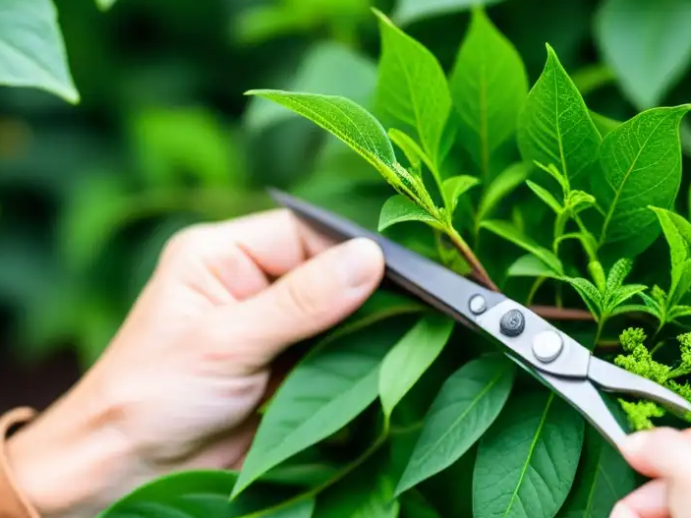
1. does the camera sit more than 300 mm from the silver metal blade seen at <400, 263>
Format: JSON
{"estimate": true}
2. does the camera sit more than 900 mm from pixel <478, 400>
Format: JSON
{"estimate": false}
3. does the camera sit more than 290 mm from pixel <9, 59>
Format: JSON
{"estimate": true}
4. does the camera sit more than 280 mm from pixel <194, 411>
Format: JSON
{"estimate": true}
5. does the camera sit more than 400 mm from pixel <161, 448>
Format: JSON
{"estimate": true}
